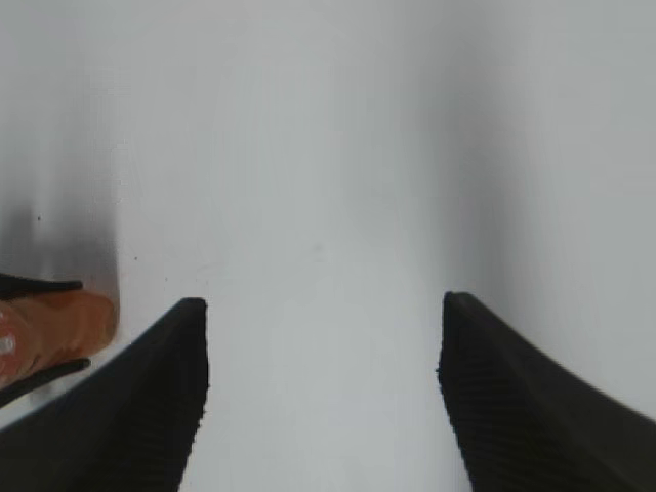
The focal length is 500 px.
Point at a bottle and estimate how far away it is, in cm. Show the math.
Position in the image: (51, 328)
Edges: (46, 293), (60, 362)
Apparent span = √((60 - 46)² + (362 - 293)²) = 70 px
Physical span ≈ 5.3 cm
Depth = focal length × physical span / apparent span = 500 × 5.3 / 70 = 37.9 cm
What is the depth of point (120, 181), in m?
0.436
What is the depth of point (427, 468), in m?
0.387
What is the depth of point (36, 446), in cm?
6.5
